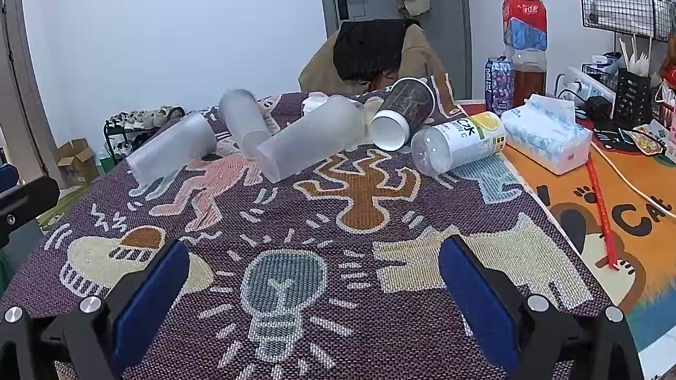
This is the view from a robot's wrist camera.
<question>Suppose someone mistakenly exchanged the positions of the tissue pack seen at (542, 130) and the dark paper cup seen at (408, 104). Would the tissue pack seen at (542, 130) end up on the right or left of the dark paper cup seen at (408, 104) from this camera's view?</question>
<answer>left</answer>
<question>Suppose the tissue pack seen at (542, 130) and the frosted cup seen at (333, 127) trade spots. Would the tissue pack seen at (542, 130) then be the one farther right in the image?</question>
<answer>no</answer>
